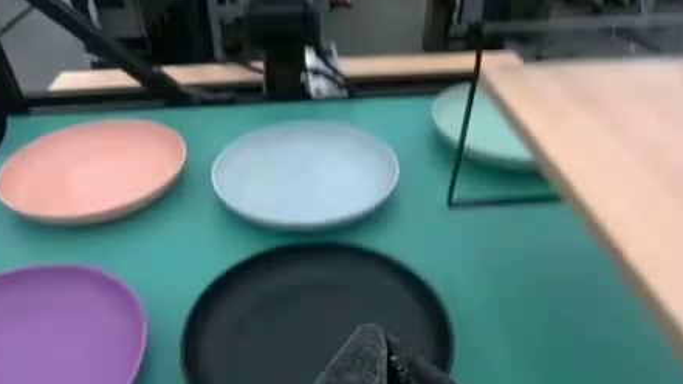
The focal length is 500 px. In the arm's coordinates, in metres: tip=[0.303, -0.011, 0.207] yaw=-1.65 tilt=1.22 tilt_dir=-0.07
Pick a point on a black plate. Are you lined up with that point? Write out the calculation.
Black plate: at (279, 313)
Where the gripper would land, going straight down: below the image
Gap right in the image ≈ -0.057 m
Gap up in the image ≈ 0.207 m
Image right, in the arm's axes = (cos(yaw), sin(yaw)) = (cos(-1.65), sin(-1.65)) = (-0.079, -0.997)
Image up, in the arm's axes = (-sin(yaw), cos(yaw)) = (0.997, -0.079)
Move = gap right * image right + gap up * image up = -0.057 * (-0.079, -0.997) + 0.207 * (0.997, -0.079) = (0.211, 0.040) m
Target = tip + move = (0.303, -0.011) + (0.211, 0.040) = (0.514, 0.029) m
Distance to move = sqrt(0.211^2 + 0.040^2) = 0.215 m
Lined up (within 0.02 m)? 0.215 >= 0.02, so no
